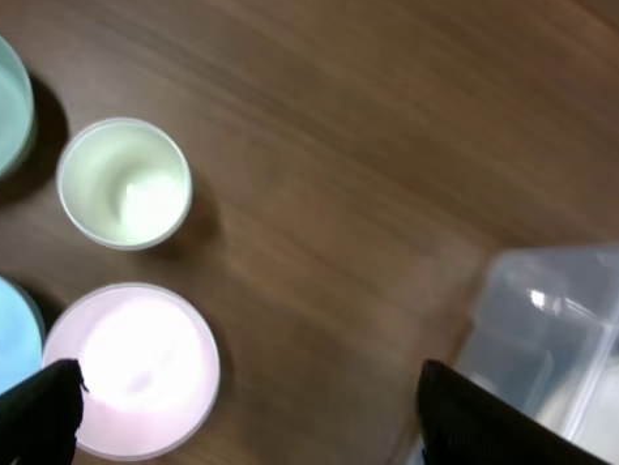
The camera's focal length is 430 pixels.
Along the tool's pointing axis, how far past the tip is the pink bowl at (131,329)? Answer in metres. Around 0.191 m.
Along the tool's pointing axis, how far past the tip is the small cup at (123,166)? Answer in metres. Around 0.232 m.
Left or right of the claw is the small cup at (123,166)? Left.
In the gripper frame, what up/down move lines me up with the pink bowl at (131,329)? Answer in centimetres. Down by 14.2 cm.
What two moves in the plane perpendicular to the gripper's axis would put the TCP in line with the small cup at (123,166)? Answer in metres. Left by 0.096 m; down by 0.023 m.
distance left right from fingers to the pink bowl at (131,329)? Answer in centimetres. Left by 9.5 cm.
